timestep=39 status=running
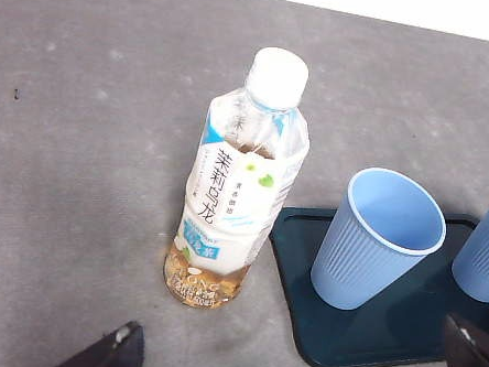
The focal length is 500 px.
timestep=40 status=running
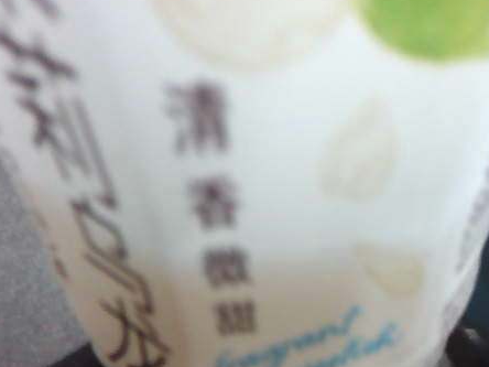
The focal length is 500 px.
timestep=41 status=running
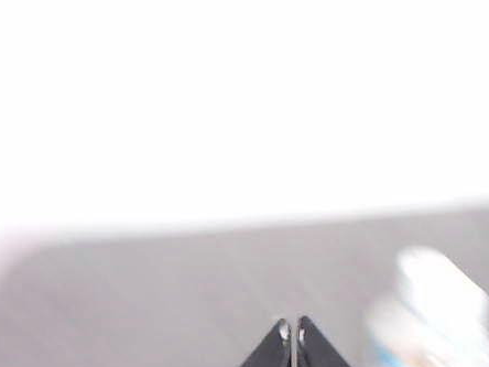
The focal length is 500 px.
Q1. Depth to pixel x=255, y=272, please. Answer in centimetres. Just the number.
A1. 60.5

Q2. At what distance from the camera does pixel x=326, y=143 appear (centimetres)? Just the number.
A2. 69.0

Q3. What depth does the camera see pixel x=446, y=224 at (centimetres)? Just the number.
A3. 69.9

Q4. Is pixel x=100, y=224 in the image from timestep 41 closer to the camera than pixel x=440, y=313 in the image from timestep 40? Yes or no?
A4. No

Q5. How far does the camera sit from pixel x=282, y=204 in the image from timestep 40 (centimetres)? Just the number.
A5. 4.4

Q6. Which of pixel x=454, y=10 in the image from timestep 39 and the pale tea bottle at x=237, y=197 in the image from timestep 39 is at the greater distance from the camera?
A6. pixel x=454, y=10 in the image from timestep 39

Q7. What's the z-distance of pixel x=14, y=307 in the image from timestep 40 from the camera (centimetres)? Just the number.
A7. 19.8

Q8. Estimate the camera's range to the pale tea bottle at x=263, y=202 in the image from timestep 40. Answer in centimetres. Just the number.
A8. 4.4

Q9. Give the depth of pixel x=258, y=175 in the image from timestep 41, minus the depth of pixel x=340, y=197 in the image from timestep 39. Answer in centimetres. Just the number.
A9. 17.6

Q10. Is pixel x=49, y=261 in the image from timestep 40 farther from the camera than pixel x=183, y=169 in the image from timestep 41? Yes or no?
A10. No

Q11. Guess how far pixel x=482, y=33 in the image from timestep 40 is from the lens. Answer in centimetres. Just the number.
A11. 4.2

